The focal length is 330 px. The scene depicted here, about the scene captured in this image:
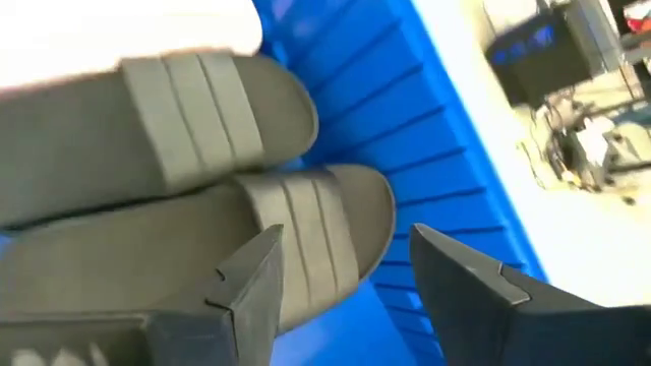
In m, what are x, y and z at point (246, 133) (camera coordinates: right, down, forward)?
(-0.051, -0.032, 0.220)

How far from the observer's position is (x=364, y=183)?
0.870ft

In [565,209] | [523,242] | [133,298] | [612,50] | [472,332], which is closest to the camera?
[472,332]

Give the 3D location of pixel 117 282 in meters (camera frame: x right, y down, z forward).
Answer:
(-0.126, 0.062, 0.200)

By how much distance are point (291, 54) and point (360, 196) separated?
147mm

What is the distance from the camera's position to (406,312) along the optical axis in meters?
0.353

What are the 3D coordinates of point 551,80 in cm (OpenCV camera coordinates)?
(145.0, -63.8, 208.4)

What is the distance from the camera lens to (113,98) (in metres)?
0.205

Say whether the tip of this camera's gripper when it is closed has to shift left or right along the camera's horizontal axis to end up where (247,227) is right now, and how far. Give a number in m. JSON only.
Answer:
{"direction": "left", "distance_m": 0.059}

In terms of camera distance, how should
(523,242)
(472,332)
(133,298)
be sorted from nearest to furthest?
(472,332)
(133,298)
(523,242)

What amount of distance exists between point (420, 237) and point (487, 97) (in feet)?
7.859

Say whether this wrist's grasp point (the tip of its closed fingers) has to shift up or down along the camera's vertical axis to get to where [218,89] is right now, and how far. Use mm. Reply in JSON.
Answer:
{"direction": "up", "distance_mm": 78}

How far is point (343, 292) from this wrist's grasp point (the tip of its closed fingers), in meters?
0.130

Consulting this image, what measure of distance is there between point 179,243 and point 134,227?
2.9cm

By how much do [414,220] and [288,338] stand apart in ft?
0.544

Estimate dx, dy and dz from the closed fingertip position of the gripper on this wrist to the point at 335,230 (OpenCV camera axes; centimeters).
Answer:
(-0.3, 1.5, 12.0)

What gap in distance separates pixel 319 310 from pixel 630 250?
12.106ft

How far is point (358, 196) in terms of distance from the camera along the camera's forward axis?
0.854 ft

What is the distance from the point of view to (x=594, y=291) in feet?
7.753

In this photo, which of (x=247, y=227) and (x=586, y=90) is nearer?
(x=247, y=227)

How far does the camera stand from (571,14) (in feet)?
6.200

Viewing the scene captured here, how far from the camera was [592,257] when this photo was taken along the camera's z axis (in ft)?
8.032

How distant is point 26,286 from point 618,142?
13.227ft

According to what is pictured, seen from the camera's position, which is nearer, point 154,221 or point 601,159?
point 154,221

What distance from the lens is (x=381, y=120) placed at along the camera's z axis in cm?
26.4

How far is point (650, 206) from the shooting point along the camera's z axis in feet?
10.140

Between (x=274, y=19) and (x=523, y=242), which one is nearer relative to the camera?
(x=523, y=242)
